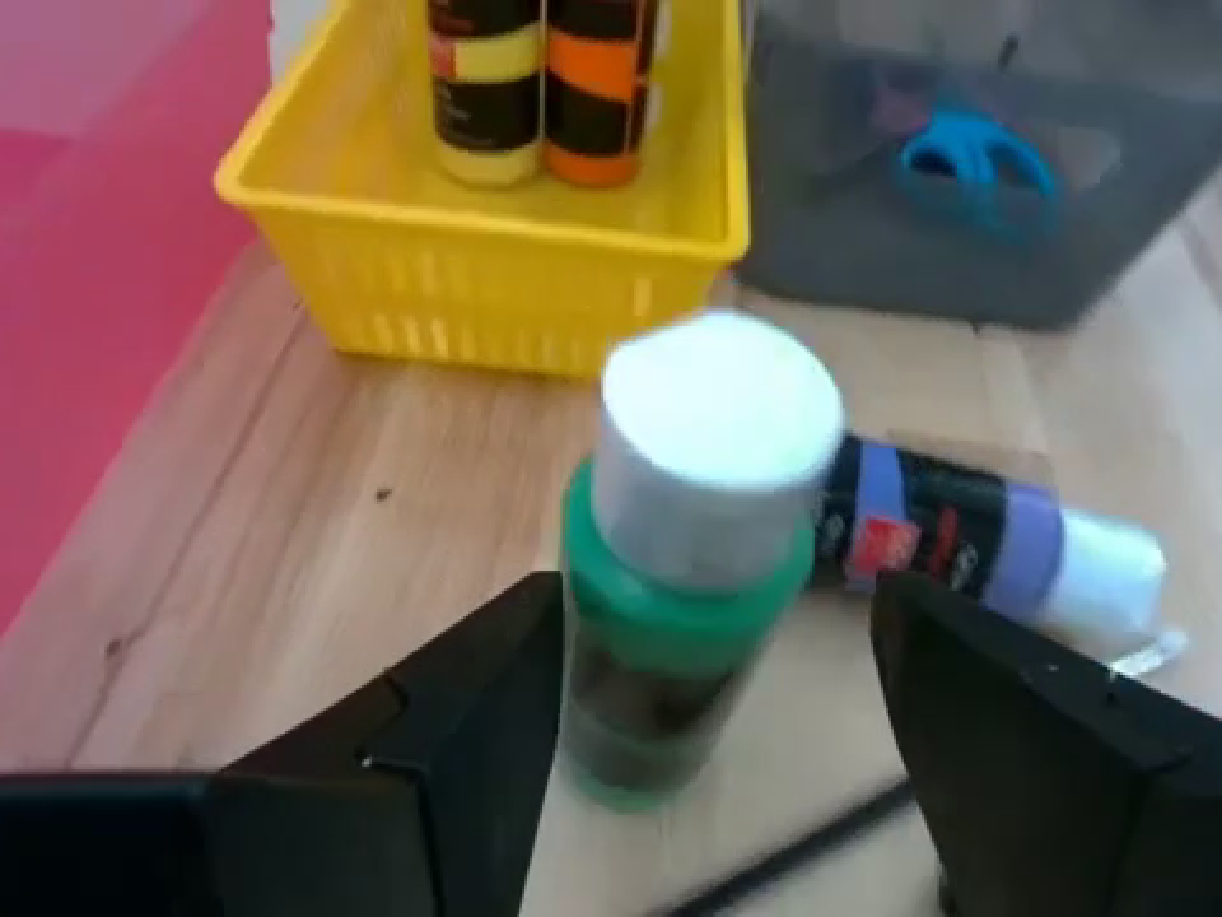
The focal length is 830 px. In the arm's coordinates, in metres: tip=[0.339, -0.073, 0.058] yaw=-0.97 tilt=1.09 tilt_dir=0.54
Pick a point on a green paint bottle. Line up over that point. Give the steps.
Green paint bottle: at (683, 574)
Spot straight below the gripper: (733, 610)
Offset right in the picture ≈ -0.008 m
Offset up in the picture ≈ -0.005 m, ignoring height (the point only appears above the landing spot because of the viewpoint)
Picture right, in the arm's axes = (cos(yaw), sin(yaw)) = (cos(-0.97), sin(-0.97)) = (0.565, -0.825)
Picture up, in the arm's axes = (-sin(yaw), cos(yaw)) = (0.825, 0.565)
Move = offset right · picture right + offset up · picture up = -0.008 · (0.565, -0.825) + (-0.005) · (0.825, 0.565) = (-0.009, 0.004) m
Target = tip + move = (0.339, -0.073) + (-0.009, 0.004) = (0.330, -0.069) m
Length of the move = √((-0.009)² + 0.004²) = 0.010 m
Lined up before moving (within 0.02 m)? 0.010 < 0.02, so yes
